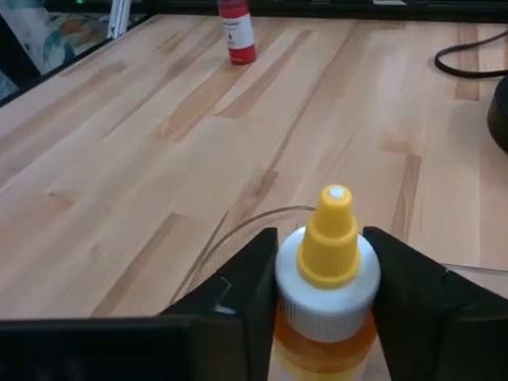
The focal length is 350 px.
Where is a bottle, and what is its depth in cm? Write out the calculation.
Location: (328, 272)
Edges: (277, 282), (378, 284)
Apparent span = √((378 - 277)² + (284 - 282)²) = 101 px
True span ≈ 2.6 cm
Distance from the camera = focal length · true span / apparent span = 350 · 2.6 / 101 = 9.0 cm
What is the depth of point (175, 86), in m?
0.422
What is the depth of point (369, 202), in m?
0.257
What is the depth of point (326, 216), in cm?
7.8
